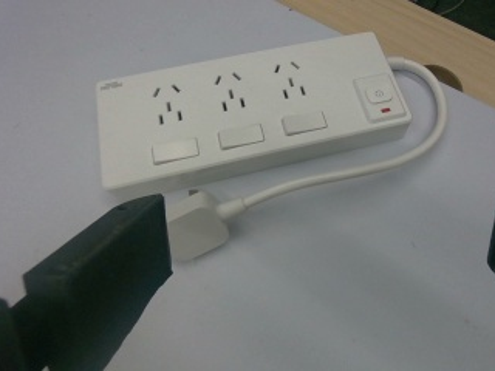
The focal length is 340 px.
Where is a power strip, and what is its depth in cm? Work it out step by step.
Pixel: (256, 108)
Endpoints: (99, 143), (396, 84)
Span in pixels = √((396 − 99)² + (143 − 84)²) = 303 px
True span ≈ 21.0 cm
Distance = focal length × true span ÷ span in pixels = 340 × 21.0 ÷ 303 = 23.6 cm
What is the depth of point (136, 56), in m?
0.28
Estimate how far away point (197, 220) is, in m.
0.20
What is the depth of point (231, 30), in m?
0.29
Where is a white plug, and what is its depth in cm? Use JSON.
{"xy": [198, 226], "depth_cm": 19.9}
